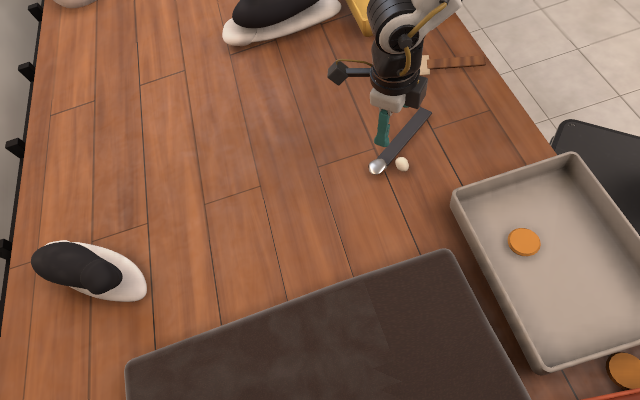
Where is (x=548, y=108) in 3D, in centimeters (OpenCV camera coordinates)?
(94.6, -37.9, 171.0)

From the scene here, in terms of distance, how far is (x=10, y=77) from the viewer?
1504 millimetres

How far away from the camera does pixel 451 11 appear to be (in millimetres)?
473

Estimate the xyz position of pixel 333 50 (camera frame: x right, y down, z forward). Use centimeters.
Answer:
(3.2, -35.4, 97.7)

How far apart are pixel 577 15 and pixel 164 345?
2.204 metres

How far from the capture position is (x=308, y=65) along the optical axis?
3.173 ft

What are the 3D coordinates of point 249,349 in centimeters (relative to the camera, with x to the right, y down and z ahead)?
(-10.6, 22.6, 62.3)

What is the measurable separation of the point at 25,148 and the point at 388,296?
93.9cm

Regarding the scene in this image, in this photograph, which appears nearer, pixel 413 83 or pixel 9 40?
pixel 413 83

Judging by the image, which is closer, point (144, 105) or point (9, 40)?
point (144, 105)

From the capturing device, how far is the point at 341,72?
23.42 inches

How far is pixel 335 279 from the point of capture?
0.709 m

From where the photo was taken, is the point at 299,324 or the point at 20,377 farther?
the point at 20,377

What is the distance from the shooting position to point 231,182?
33.26 inches

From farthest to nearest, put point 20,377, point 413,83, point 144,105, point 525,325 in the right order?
point 144,105
point 20,377
point 525,325
point 413,83

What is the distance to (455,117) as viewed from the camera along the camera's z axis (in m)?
0.825

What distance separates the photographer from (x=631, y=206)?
1.213m

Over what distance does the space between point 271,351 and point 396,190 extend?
1.180 feet

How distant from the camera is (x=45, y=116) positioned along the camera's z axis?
104.4 centimetres

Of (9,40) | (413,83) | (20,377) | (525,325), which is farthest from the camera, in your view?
(9,40)

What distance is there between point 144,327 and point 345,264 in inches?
14.61

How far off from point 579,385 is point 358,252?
36.9cm

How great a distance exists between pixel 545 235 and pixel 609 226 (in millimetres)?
96
